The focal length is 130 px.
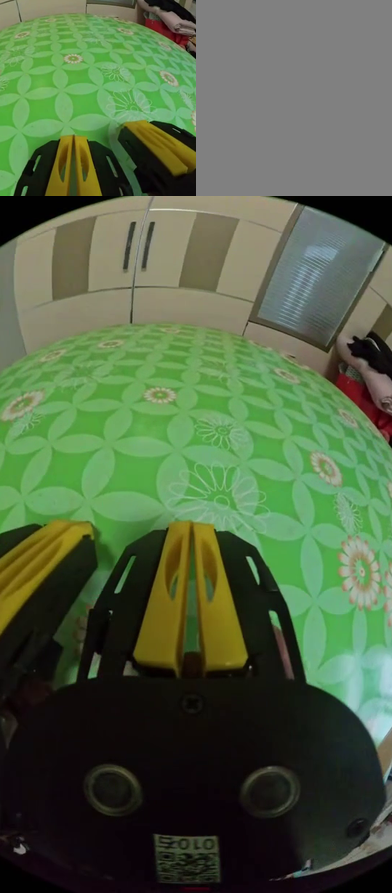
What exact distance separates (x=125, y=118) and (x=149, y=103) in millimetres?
104

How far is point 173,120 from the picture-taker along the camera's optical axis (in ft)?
1.158

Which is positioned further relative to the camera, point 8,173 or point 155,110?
point 155,110

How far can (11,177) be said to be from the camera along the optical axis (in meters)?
0.173

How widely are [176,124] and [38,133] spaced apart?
0.374 m

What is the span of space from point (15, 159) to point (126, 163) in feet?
0.763

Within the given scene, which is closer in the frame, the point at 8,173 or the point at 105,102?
the point at 8,173

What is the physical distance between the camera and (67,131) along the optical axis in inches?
10.39

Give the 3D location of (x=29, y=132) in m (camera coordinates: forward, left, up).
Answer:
(0.246, 0.147, -0.069)

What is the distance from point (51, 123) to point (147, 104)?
0.265 m

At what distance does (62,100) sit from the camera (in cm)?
32.2

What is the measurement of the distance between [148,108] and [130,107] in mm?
56

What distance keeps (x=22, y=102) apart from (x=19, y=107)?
1.7 cm

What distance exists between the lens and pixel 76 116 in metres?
0.295

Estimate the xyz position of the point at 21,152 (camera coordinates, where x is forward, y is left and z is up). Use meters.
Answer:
(0.212, 0.155, -0.104)

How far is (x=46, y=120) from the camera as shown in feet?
0.899

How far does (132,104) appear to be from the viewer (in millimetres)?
354

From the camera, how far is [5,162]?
0.619 ft

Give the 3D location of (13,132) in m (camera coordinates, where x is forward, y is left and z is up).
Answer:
(0.239, 0.188, -0.067)

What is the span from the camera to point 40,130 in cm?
25.5
